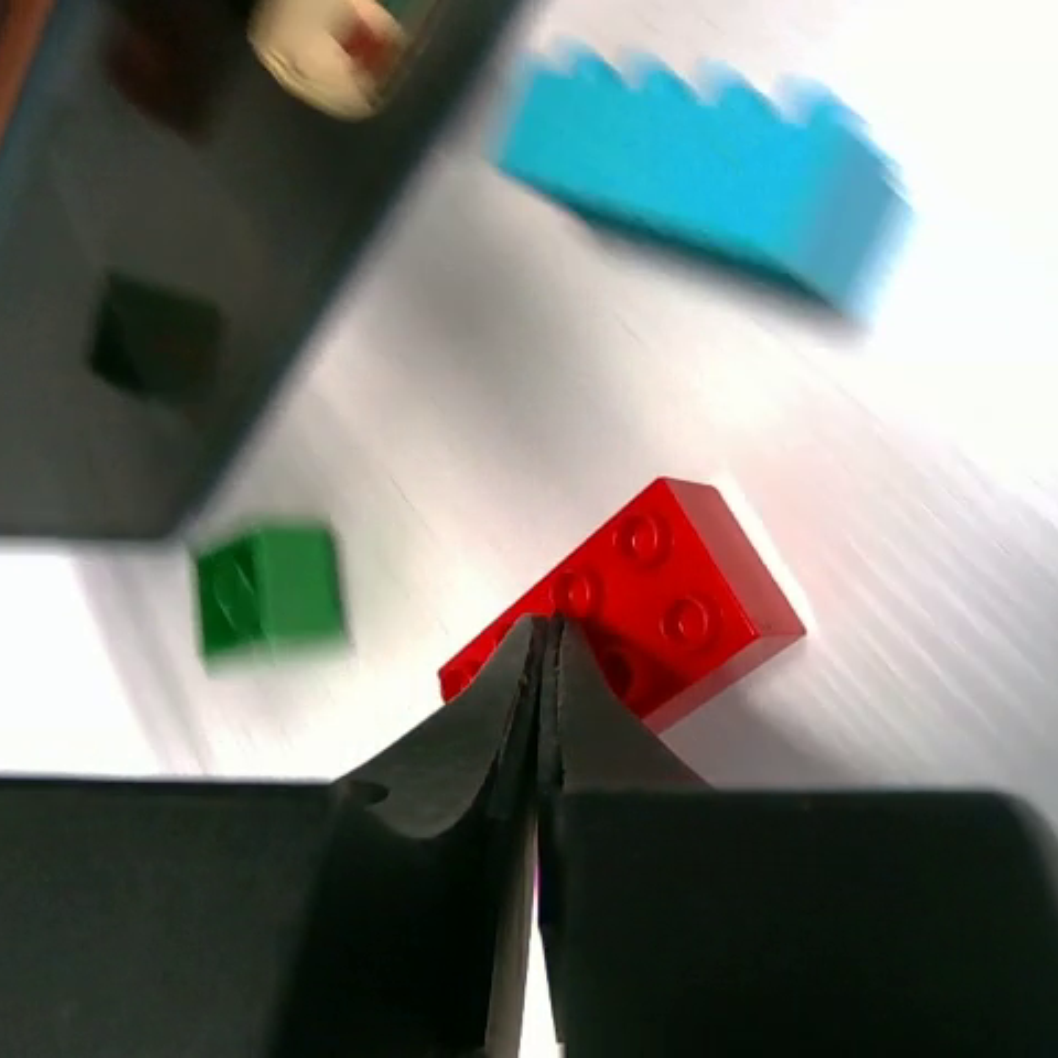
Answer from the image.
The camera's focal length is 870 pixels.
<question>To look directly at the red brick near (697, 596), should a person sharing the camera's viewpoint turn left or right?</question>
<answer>right</answer>
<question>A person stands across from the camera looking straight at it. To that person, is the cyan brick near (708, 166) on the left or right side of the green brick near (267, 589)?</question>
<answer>left</answer>
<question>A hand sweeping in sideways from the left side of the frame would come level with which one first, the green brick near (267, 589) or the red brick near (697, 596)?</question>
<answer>the green brick</answer>
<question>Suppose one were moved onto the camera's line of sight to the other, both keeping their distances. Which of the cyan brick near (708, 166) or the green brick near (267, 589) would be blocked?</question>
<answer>the green brick</answer>
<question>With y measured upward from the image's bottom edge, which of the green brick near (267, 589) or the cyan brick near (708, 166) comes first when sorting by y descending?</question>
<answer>the cyan brick</answer>
